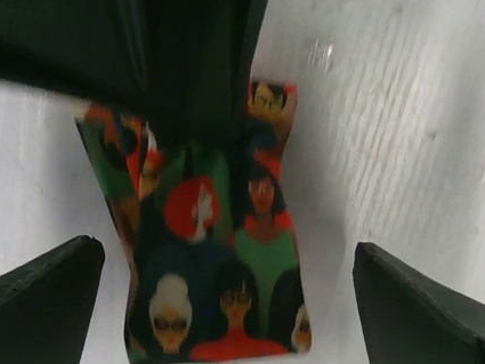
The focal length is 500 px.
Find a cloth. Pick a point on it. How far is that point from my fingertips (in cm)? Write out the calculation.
Where the fingertips would meet: pixel (224, 250), depth ≈ 14.9 cm
Cloth: pixel (195, 199), depth ≈ 12.8 cm
Forward = object depth - fingertip depth = 12.8 - 14.9 = -2.1 cm
Right of the fingertips ≈ -0.7 cm
Down from the fingertips ≈ -1.6 cm
Distance = √(forward² + right² + down²) = √((-2.1)² + (-0.7)² + (-1.6)²) = 2.7 cm
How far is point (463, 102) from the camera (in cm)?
15.2
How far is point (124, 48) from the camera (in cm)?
9.9
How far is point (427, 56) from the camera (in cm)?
14.9
